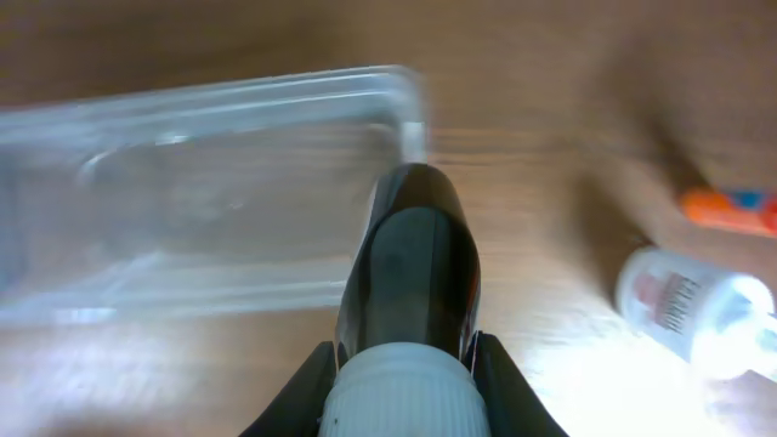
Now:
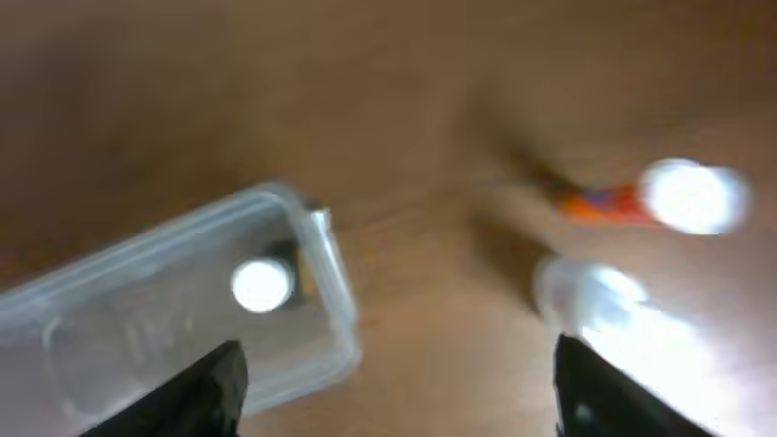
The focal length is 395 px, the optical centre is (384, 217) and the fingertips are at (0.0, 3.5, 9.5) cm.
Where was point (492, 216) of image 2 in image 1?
[601, 186]
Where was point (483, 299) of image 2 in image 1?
[561, 272]
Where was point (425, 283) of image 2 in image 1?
[504, 235]
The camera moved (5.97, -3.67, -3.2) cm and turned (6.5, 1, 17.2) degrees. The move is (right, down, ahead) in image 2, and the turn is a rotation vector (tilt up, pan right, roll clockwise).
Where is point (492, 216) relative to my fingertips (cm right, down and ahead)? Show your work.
Same point in image 1: (601, 186)
Lens distortion: small
With the camera's turn undone = (601, 186) rotated by (-6.5, -1, -17.2) degrees = (578, 170)
Disparity in x = 578 - 492 = 86 px
Pixels from centre = 578 - 384 = 194 px
Depth = (focal length × move right - pixels from centre × move ahead) / disparity = (395 × 5.97 - 194 × (-3.2)) / 86 = (2358.15 - (-620.8)) / 86 = 2978.95 / 86 = 34.6 cm
Right of the camera = (x - centre x) × depth / focal length = (492 - 384) × 34.6 / 395 = 9.5 cm
Down from the camera = (y - centre y) × depth / focal length = (216 - 217) × 34.6 / 395 = -0.1 cm
Offset = (right, down, depth) - fingertips = (9.5, -0.1, 34.6) - (0.0, 3.5, 9.5) = (9.5, -3.6, 25.1) cm
Is that point where the fingertips would close? no
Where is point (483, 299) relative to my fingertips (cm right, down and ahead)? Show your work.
Same point in image 1: (561, 272)
Lens distortion: small
With the camera's turn undone = (561, 272) rotated by (-6.5, -1, -17.2) degrees = (570, 263)
Disparity in x = 570 - 483 = 87 px
Pixels from centre = 570 - 384 = 186 px
Depth = (focal length × move right - pixels from centre × move ahead) / disparity = (395 × 5.97 - 186 × (-3.2)) / 87 = (2358.15 - (-595.2)) / 87 = 2953.35 / 87 = 33.9 cm
Right of the camera = (x - centre x) × depth / focal length = (483 - 384) × 33.9 / 395 = 8.5 cm
Down from the camera = (y - centre y) × depth / focal length = (299 - 217) × 33.9 / 395 = 7.0 cm
Offset = (right, down, depth) - fingertips = (8.5, 7.0, 33.9) - (0.0, 3.5, 9.5) = (8.5, 3.5, 24.4) cm
Is that point where the fingertips would close? no
